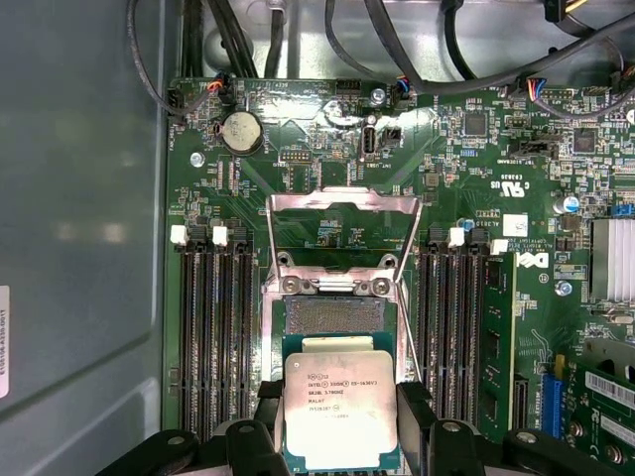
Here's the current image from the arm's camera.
The vector from the open socket at <334, 315> to the spot at pixel <485, 199> has a length of 0.108 metres.
The vector from the spot at pixel <74, 162> to the spot at pixel <625, 270> has a length of 0.250 metres.
The open socket at <334, 315> appears at a camera distance of 0.160 metres.
From the lens, the spot at pixel <74, 162> is about 0.135 metres away.
The distance between the camera and the spot at pixel <374, 166> comes out to 0.207 metres.
The distance between the camera and the spot at pixel <485, 199> comes out to 0.207 metres.
For the spot at pixel <276, 30> versus the spot at pixel <63, 457>, the deeper object is the spot at pixel <276, 30>.
The spot at pixel <625, 270> is at a depth of 0.195 metres.
